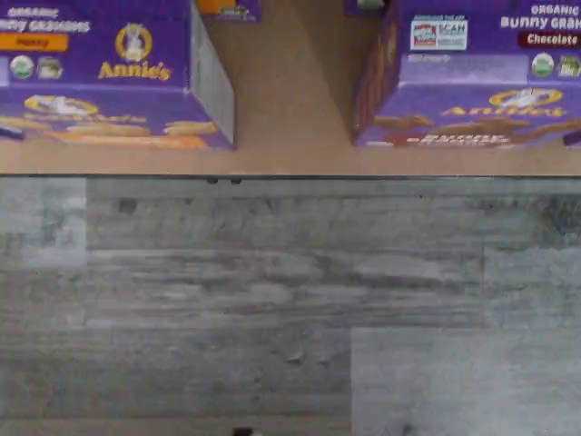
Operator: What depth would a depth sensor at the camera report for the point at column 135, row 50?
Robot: Roughly 247 mm.
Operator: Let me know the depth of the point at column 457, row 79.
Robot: Roughly 248 mm.
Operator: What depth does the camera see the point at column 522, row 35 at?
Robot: Roughly 245 mm.
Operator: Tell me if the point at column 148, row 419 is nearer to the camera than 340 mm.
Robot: Nope.
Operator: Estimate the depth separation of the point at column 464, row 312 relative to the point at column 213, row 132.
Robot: Roughly 172 mm.
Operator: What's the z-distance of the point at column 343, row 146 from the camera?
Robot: Roughly 450 mm.
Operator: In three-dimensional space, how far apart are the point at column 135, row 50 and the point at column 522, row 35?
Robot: Roughly 173 mm.
